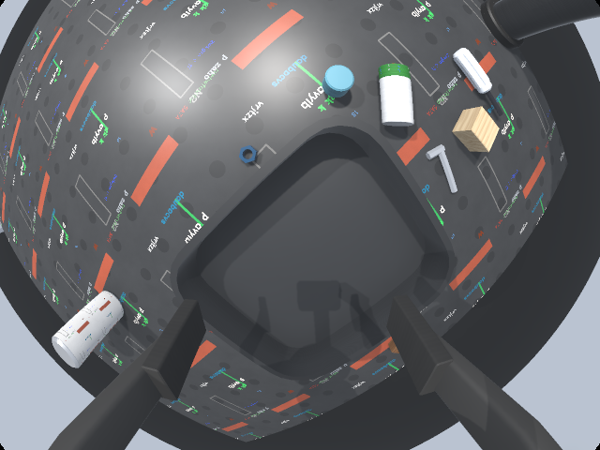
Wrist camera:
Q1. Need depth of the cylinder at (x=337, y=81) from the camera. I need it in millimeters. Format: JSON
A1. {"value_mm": 181}

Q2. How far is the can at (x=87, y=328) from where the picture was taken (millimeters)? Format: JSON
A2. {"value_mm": 192}

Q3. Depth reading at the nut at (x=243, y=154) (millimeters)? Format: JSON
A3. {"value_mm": 219}

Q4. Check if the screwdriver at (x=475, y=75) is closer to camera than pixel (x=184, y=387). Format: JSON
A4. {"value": true}

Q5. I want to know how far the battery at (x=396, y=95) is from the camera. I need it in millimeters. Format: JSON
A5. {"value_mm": 181}

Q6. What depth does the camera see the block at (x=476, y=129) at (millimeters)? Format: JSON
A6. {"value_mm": 183}

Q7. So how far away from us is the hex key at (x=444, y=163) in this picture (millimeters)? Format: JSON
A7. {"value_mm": 223}

